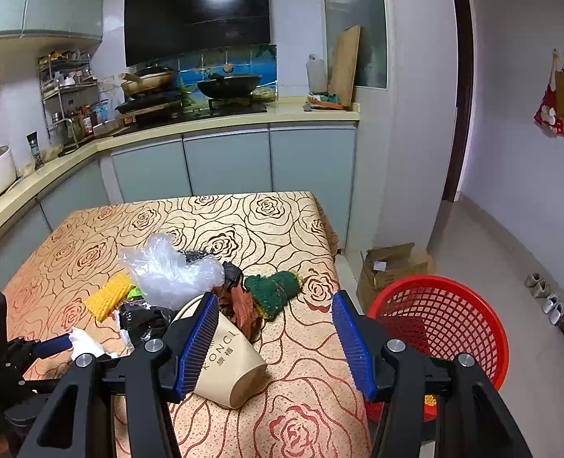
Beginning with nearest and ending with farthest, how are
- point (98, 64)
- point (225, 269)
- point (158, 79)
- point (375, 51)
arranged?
point (225, 269), point (375, 51), point (158, 79), point (98, 64)

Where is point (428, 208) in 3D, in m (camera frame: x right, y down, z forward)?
(0.629, -0.090, 0.948)

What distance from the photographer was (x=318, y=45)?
4.005 ft

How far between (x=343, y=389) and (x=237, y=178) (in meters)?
0.979

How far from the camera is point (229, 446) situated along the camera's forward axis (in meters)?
0.147

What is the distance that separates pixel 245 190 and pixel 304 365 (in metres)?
0.955

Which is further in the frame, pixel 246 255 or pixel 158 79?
pixel 158 79

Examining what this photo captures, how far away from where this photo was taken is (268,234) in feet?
1.324

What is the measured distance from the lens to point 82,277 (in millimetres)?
317

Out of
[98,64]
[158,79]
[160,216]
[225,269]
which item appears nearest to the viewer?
[225,269]

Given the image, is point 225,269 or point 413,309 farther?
point 413,309

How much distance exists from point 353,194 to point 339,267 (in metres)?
0.405

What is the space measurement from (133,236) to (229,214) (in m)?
0.190

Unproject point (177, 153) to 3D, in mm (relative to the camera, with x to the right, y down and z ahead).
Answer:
(-437, -323, 967)

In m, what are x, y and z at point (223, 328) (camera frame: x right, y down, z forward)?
(-0.049, 0.084, 0.199)

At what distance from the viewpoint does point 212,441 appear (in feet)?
0.492

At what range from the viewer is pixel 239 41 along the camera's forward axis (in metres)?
1.095

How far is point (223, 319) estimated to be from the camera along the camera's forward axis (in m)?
0.204

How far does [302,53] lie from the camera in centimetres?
124.3

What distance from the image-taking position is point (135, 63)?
103.6cm

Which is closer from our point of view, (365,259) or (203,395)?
(203,395)

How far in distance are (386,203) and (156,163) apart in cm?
96.5

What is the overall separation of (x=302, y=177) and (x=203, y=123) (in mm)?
484
